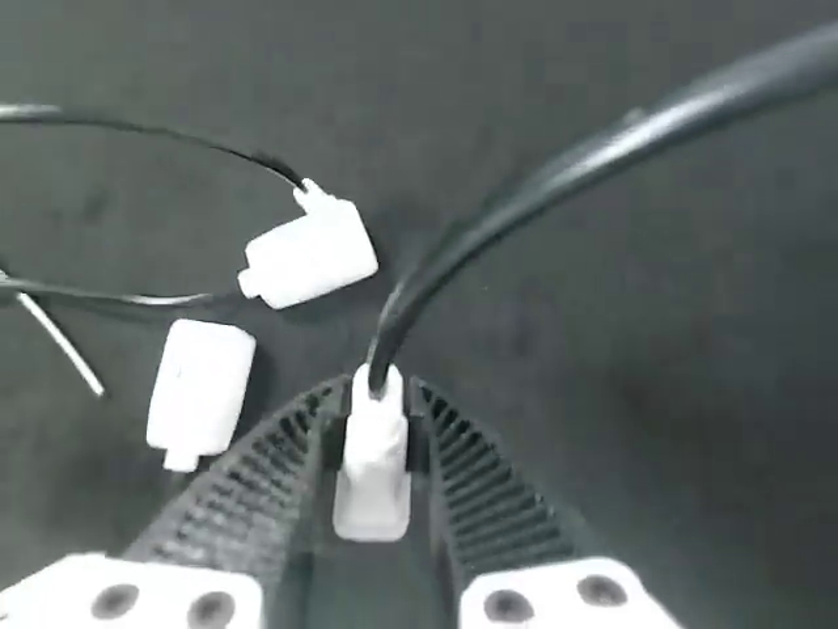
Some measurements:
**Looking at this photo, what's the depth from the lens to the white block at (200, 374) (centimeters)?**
About 23.3cm.

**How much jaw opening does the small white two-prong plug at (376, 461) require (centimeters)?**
I'd say 1.3cm.

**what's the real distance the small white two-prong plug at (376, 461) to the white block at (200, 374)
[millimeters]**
My estimate is 141mm.

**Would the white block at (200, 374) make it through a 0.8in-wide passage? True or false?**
False

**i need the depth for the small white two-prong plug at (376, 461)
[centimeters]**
Depth: 11.7cm.

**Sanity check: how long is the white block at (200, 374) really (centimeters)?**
Looks like 5.8cm.

